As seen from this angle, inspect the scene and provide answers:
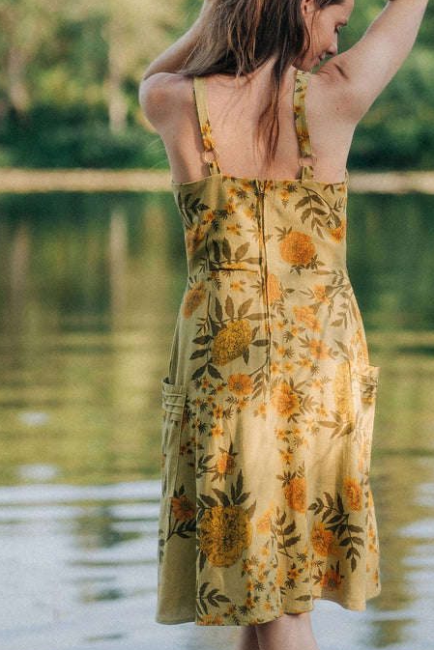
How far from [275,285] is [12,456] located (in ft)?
22.5

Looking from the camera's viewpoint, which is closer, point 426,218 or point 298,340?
point 298,340

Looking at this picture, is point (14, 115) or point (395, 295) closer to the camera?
point (395, 295)

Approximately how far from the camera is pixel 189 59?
3.31 metres

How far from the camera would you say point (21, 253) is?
24714 millimetres

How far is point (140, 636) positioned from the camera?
6223 mm

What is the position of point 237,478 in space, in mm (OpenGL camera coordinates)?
(40, -302, -3165)

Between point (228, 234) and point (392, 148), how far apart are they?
53.8 m

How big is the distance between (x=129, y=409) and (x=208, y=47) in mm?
8369

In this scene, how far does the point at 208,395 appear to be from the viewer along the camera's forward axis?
3.19 metres

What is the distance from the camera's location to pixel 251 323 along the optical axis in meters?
3.19

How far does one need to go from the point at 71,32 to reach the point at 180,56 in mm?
56858

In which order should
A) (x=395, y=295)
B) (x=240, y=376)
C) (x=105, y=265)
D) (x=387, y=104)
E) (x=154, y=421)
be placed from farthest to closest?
(x=387, y=104)
(x=105, y=265)
(x=395, y=295)
(x=154, y=421)
(x=240, y=376)

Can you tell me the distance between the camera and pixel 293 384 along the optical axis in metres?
3.19

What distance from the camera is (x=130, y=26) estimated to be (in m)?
56.9

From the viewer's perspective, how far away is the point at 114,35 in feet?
188

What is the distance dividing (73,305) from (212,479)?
14.8 m

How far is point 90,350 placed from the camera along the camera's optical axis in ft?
47.7

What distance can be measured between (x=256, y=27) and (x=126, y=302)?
49.2 feet

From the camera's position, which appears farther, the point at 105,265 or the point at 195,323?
the point at 105,265

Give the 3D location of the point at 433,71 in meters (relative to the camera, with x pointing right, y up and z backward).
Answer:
(7.73, 9.04, -56.65)

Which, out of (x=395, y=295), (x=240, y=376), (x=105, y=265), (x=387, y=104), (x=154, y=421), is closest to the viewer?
(x=240, y=376)

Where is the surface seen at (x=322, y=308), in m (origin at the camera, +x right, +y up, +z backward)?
(0.21, 0.03, -3.24)
